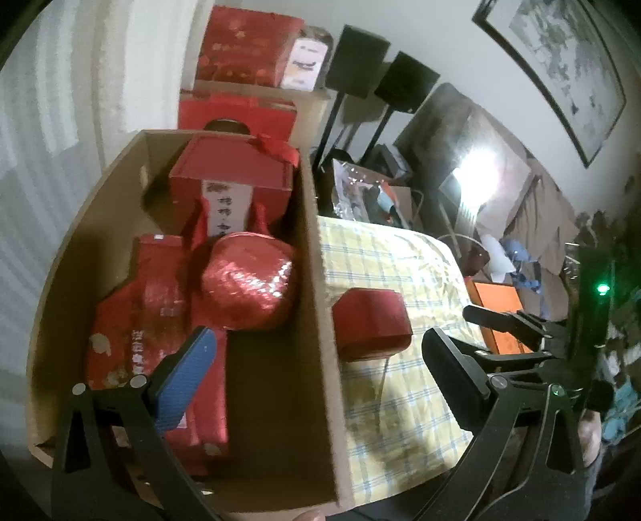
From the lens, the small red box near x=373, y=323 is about 24.8 cm away.
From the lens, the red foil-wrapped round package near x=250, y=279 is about 19.3 cm away.
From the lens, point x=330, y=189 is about 70.0 cm away.
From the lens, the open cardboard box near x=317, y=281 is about 19.2 cm away.
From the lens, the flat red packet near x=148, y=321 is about 18.6 cm away.
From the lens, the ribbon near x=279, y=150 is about 25.7 cm away.
